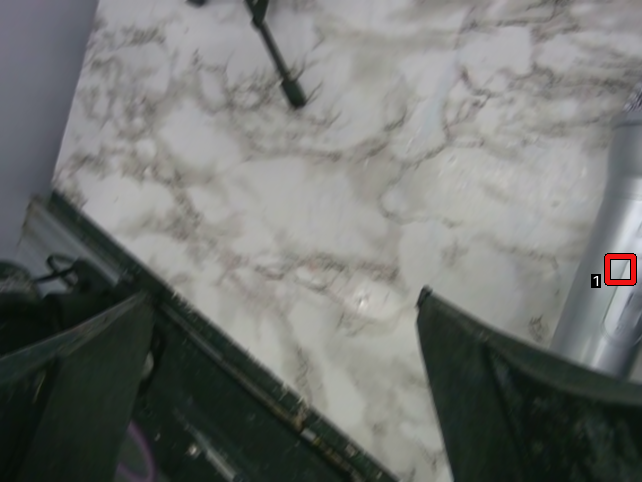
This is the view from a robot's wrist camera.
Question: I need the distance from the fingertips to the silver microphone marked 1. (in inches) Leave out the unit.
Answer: 5.6

